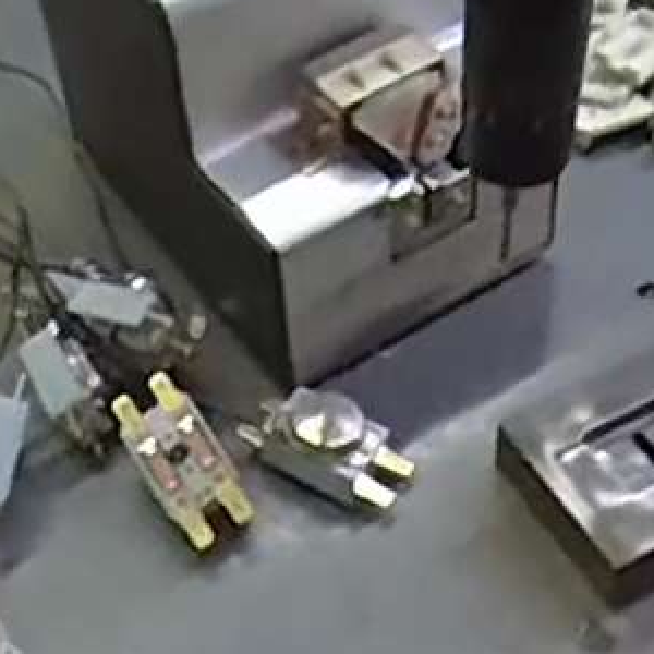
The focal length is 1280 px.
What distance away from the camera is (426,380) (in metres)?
0.564

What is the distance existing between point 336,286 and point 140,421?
82 mm

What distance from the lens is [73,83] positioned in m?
0.522

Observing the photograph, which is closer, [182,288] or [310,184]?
[310,184]

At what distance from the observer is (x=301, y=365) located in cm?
45.5

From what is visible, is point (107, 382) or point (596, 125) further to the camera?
point (596, 125)

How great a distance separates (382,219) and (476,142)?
0.069 m

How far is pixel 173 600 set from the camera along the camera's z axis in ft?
1.404

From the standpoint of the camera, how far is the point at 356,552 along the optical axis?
0.438 metres

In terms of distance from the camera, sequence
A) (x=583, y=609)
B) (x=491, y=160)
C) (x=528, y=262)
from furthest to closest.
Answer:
(x=528, y=262), (x=583, y=609), (x=491, y=160)

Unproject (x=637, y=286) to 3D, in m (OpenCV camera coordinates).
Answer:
(0.121, -0.016, 0.506)

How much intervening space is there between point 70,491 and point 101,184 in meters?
0.148

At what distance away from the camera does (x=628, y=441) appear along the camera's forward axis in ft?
1.451

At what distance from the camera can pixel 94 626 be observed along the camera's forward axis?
42.1cm

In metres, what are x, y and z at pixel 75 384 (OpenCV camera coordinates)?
(-0.089, 0.021, 0.452)

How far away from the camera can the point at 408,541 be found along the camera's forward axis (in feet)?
1.443

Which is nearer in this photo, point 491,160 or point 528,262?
point 491,160

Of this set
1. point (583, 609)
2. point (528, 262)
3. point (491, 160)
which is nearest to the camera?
point (491, 160)

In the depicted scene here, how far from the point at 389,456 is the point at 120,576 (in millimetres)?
100

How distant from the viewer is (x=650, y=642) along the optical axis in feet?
1.357

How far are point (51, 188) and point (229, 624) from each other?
0.232 meters

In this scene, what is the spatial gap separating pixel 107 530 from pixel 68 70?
192mm

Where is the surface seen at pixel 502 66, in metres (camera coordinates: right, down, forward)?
(0.048, -0.071, 0.350)
